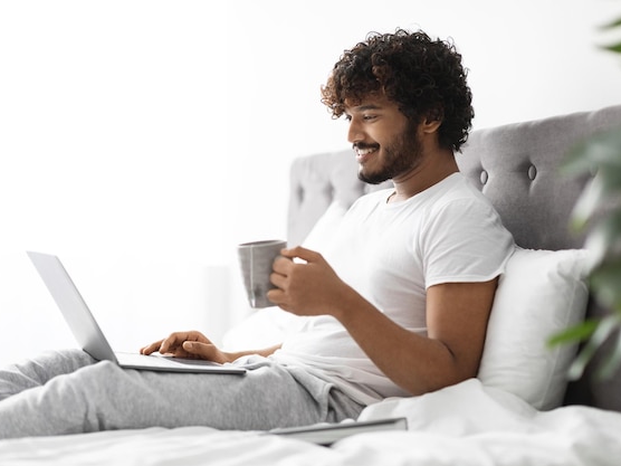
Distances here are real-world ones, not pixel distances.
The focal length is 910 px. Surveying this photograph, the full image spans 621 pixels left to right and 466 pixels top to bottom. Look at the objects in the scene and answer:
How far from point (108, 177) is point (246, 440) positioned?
2289 mm

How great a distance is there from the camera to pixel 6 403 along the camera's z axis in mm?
1480

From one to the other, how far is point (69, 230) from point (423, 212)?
189 centimetres

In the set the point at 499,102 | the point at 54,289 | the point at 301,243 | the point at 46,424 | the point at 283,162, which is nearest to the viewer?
the point at 46,424

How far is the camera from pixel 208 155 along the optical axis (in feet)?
11.2

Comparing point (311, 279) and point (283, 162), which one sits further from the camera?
point (283, 162)

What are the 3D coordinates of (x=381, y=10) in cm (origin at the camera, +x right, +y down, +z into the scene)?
(20, -62, 255)

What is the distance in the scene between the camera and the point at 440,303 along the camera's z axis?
63.9 inches

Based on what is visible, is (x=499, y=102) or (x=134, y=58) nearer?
(x=499, y=102)

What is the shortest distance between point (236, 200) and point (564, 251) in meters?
1.86

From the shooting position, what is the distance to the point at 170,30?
344 cm

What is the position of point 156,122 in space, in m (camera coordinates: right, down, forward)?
(-0.58, -0.42, 3.46)

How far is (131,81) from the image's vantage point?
344cm

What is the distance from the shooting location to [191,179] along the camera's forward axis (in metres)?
3.45

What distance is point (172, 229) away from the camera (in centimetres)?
347

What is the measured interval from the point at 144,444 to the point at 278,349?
792 millimetres

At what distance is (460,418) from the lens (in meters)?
1.47

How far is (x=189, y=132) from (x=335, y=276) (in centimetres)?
199

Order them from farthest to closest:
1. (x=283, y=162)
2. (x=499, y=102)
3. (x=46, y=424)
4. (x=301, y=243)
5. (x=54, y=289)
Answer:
(x=283, y=162) > (x=301, y=243) > (x=499, y=102) > (x=54, y=289) > (x=46, y=424)

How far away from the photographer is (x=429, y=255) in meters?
1.71

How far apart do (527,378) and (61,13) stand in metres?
2.44

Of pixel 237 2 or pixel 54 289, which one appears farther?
pixel 237 2

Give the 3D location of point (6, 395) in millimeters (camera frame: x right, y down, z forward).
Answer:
(-542, 289, 1630)
